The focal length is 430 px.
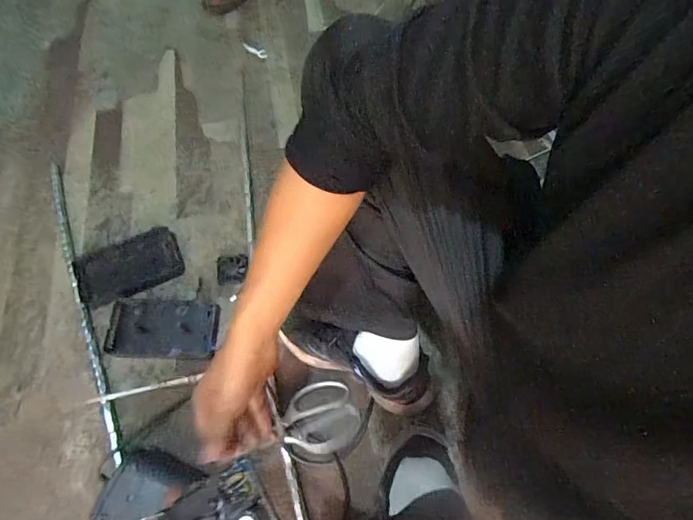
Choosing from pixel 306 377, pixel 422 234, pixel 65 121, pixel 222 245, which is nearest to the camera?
pixel 422 234

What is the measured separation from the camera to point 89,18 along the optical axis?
3.265ft

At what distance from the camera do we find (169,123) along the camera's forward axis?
87.7cm

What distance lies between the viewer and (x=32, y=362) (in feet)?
2.222

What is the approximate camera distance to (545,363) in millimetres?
443

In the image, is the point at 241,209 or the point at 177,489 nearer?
the point at 177,489

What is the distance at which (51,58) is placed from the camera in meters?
0.933

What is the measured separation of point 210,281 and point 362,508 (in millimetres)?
422

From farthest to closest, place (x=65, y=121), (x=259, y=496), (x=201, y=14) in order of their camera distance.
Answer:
(x=201, y=14) > (x=65, y=121) > (x=259, y=496)

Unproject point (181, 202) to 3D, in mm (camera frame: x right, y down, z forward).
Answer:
(-305, -107, 789)

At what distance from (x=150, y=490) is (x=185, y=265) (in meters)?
0.345

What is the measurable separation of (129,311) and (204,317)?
12.2 cm

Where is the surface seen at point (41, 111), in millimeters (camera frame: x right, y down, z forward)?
(-643, -314, 902)

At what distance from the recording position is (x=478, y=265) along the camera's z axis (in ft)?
1.457

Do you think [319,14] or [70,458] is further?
[319,14]

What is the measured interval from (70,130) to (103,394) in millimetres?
582

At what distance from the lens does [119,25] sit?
100.5cm

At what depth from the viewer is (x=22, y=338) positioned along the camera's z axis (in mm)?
693

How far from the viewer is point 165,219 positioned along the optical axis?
768 mm

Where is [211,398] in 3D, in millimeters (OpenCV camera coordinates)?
(-130, 133, 410)

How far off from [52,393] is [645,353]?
2.579 ft

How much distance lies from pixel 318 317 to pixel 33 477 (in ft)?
1.556
